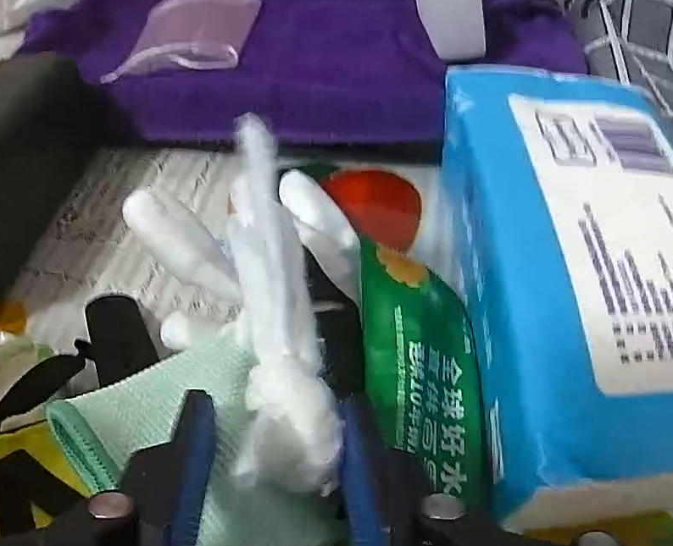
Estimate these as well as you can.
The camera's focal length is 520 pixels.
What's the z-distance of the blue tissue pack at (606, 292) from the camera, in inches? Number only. 4.8
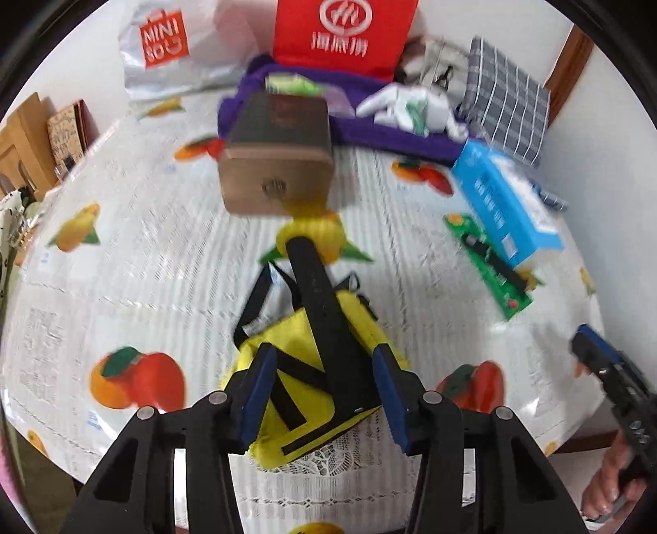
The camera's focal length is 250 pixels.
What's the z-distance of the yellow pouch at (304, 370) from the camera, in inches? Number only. 5.4
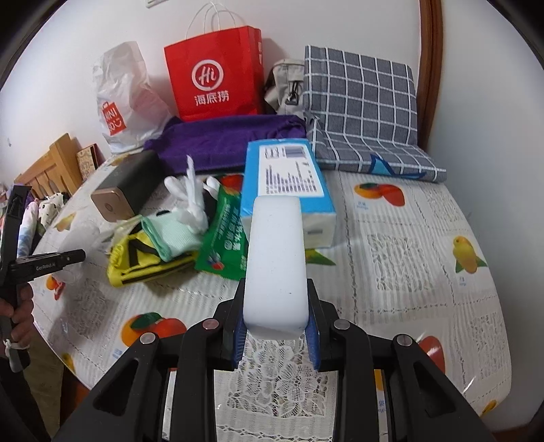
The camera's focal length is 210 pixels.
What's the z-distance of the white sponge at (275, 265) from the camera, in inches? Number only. 3.8
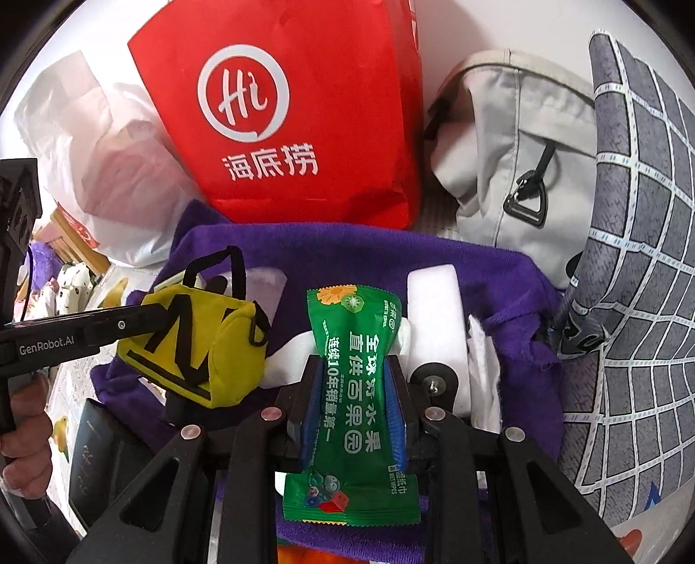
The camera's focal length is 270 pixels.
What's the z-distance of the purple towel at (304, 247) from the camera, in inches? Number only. 8.7
